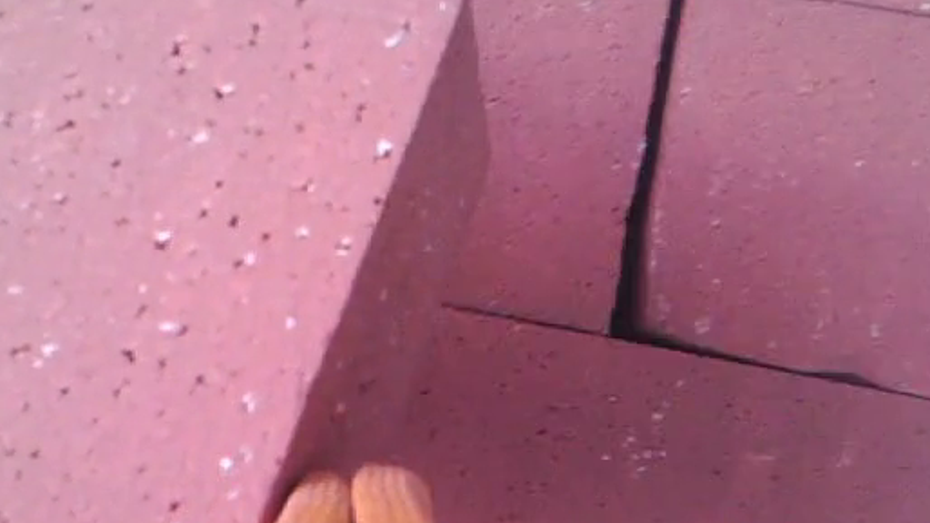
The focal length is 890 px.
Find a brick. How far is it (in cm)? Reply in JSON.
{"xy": [793, 237], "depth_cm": 27.7}
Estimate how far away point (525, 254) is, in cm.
28.3
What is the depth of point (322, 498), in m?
0.104
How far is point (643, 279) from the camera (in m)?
0.280
